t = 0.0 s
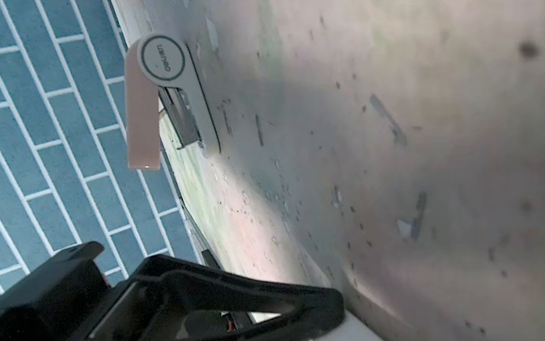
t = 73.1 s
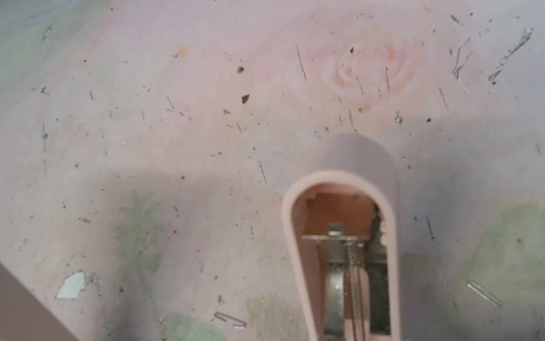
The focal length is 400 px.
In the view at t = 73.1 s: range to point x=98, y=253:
6.7in.
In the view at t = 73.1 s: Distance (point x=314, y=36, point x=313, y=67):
0.6in.
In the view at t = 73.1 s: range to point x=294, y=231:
3.2in.
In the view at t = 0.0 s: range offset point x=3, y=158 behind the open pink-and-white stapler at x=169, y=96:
16.9in.
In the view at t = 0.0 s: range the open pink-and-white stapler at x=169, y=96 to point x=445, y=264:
7.9in.
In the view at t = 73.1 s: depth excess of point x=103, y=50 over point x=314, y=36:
1.6in.
